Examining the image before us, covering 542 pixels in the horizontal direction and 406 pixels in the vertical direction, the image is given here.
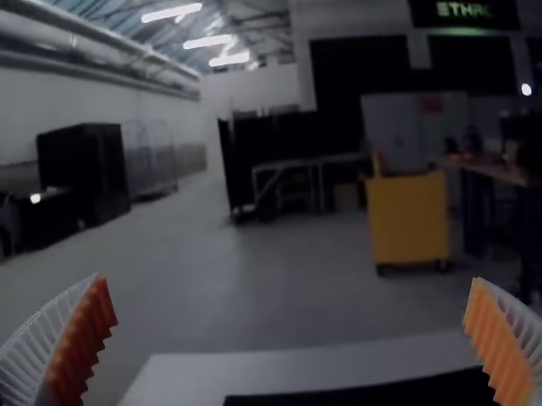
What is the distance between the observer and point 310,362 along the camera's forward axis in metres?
1.097

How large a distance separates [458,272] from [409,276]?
0.478 m

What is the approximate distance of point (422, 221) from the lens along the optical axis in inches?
160.79

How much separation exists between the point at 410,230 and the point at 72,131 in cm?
482.8

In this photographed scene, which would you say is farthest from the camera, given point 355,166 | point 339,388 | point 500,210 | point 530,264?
point 355,166

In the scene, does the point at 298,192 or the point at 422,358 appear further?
the point at 298,192

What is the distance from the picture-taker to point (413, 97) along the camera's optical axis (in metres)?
6.307

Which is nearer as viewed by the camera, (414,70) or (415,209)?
(415,209)

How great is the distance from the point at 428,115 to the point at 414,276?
299.9 cm

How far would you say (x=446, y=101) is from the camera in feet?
20.087

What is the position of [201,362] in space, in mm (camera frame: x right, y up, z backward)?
(-237, -393, -1142)

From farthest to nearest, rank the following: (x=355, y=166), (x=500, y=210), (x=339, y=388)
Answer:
(x=355, y=166), (x=500, y=210), (x=339, y=388)

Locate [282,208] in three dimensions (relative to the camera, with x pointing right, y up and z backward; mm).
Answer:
(-154, 47, -7451)

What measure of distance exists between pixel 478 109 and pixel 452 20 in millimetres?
1388

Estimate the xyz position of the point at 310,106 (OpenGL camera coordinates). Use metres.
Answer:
(0.279, 1.598, -7.020)

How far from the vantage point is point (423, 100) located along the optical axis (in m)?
6.257

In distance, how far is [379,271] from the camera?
14.400 feet

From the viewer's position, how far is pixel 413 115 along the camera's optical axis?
6339 mm

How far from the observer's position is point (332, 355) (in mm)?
1123

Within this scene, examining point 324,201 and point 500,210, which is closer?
point 500,210

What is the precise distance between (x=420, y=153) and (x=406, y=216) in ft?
8.340

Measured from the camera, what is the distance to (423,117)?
6.290 meters

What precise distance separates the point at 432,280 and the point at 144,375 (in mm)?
3320
